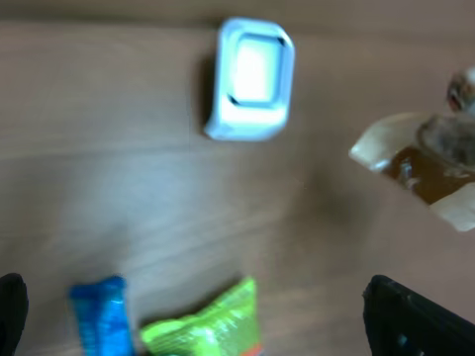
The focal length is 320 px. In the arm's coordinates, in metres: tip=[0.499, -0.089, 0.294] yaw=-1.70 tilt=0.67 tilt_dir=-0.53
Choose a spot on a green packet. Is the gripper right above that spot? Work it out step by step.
Green packet: at (215, 332)
Where the gripper would land: (114, 244)
Offset right in the image ≈ 0.114 m
Offset up in the image ≈ -0.098 m
Image right, in the arm's axes = (cos(yaw), sin(yaw)) = (cos(-1.70), sin(-1.70)) = (-0.129, -0.992)
Image up, in the arm's axes = (-sin(yaw), cos(yaw)) = (0.992, -0.129)
Move = offset right × image right + offset up × image up = 0.114 × (-0.129, -0.992) + (-0.098) × (0.992, -0.129) = (-0.112, -0.100) m
New position = tip + move = (0.499, -0.089) + (-0.112, -0.100) = (0.387, -0.189) m
Length of the move = √((-0.112)² + (-0.100)²) = 0.150 m
Lined up (within 0.02 m)? 0.150 ≥ 0.02, so no
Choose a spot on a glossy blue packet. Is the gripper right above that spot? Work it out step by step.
Glossy blue packet: at (96, 298)
Where the gripper would land: (114, 244)
Offset right in the image ≈ -0.019 m
Offset up in the image ≈ -0.057 m
Image right, in the arm's axes = (cos(yaw), sin(yaw)) = (cos(-1.70), sin(-1.70)) = (-0.129, -0.992)
Image up, in the arm's axes = (-sin(yaw), cos(yaw)) = (0.992, -0.129)
Move = offset right × image right + offset up × image up = -0.019 × (-0.129, -0.992) + (-0.057) × (0.992, -0.129) = (-0.054, 0.026) m
New position = tip + move = (0.499, -0.089) + (-0.054, 0.026) = (0.445, -0.063) m
Length of the move = √((-0.054)² + 0.026²) = 0.060 m
Lined up (within 0.02 m)? 0.060 ≥ 0.02, so no
